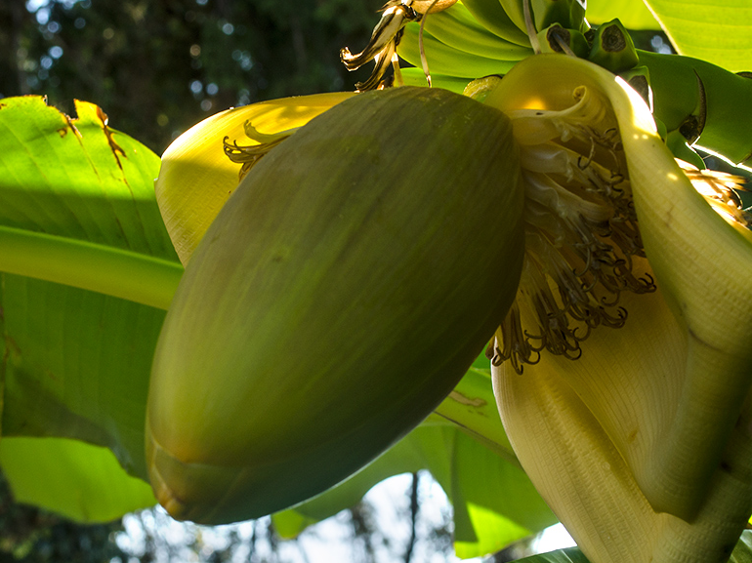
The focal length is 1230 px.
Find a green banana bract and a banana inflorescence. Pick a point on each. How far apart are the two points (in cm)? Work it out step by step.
Green banana bract: at (334, 301), depth ≈ 44.6 cm
Banana inflorescence: at (472, 268), depth ≈ 47.1 cm
Gap across the image ≈ 5.4 cm
Depth gap = 47.1 - 44.6 = 2.5 cm
Total distance = √(gap across the image² + depth gap²) = √(5.4² + 2.5²) = 6.0 cm
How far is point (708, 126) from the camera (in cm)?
54.5
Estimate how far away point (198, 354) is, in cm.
45.2
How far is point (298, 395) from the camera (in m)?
0.441
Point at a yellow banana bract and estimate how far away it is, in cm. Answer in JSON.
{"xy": [651, 371], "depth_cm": 51.5}
